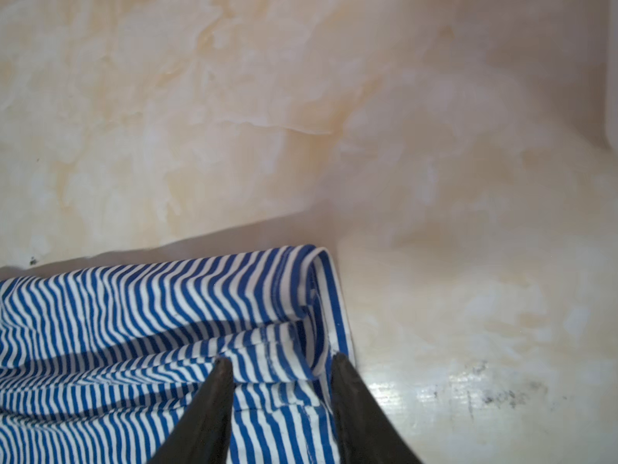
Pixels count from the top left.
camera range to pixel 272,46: 14.3 centimeters
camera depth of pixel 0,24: 17.9 centimeters
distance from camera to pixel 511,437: 13.8 centimeters
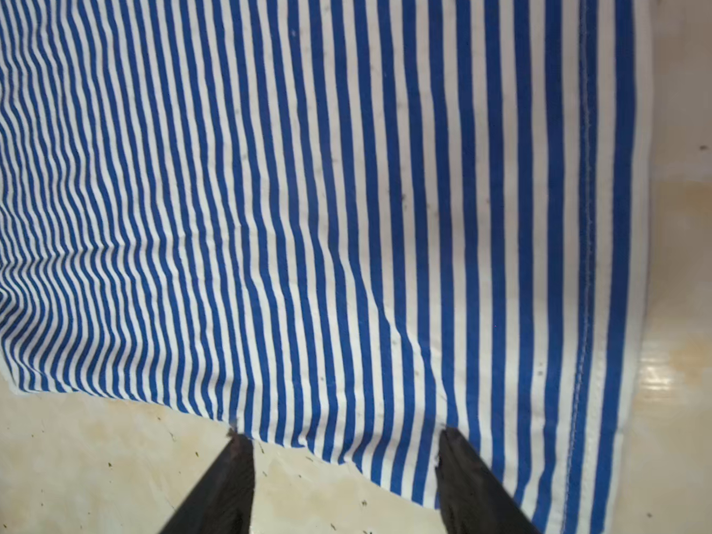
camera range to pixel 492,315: 13.7 centimeters
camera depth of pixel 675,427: 12.4 centimeters
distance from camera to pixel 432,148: 13.1 centimeters
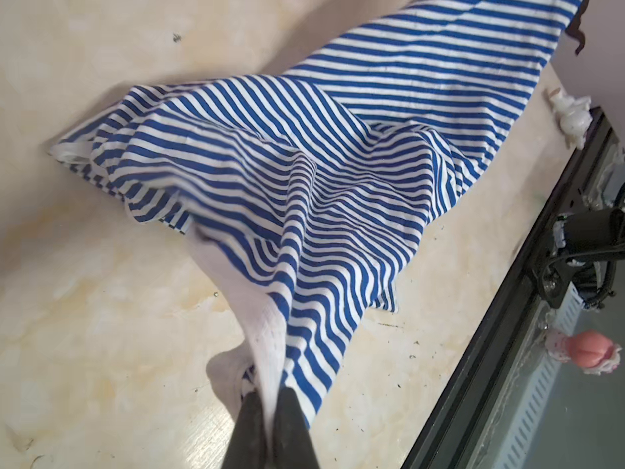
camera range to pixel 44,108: 21.4 centimeters
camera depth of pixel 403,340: 35.6 centimeters
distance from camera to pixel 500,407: 40.6 centimeters
